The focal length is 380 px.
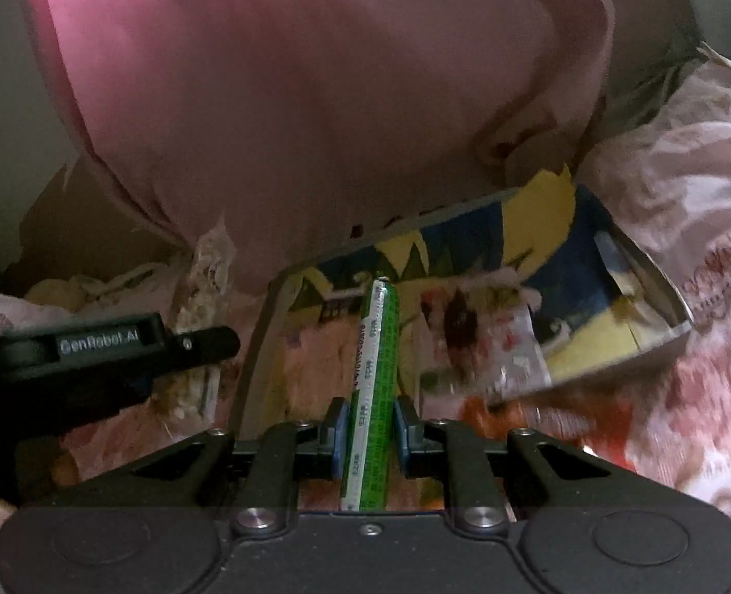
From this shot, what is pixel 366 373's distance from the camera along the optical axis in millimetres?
143

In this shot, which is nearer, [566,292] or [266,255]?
[566,292]

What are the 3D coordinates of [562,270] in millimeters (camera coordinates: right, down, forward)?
(179, -25, 320)

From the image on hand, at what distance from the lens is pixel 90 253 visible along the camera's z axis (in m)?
0.84

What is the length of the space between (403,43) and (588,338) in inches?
16.77

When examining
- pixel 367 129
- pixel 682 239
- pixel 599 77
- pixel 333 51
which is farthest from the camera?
pixel 367 129

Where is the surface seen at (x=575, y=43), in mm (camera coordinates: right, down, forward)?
(253, -314, 344)

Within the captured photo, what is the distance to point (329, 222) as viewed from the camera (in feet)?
2.08

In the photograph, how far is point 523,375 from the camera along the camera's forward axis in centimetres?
24.8

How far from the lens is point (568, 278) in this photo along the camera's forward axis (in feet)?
1.02

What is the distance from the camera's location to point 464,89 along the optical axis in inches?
18.38

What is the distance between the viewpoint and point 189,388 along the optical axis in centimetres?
18.5

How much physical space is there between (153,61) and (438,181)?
0.54 m

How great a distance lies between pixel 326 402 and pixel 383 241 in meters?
0.23

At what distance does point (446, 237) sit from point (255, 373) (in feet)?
0.81

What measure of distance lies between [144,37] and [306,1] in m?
0.31

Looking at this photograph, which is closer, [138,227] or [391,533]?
[391,533]

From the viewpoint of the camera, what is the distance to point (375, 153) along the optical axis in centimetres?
56.9

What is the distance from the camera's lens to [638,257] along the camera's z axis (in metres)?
0.25

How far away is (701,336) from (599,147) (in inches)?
13.45

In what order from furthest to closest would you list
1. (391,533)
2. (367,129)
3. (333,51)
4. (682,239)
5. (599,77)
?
(367,129), (333,51), (599,77), (682,239), (391,533)

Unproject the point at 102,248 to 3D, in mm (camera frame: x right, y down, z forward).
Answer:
(-683, -134, 828)

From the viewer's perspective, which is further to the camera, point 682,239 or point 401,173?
point 401,173
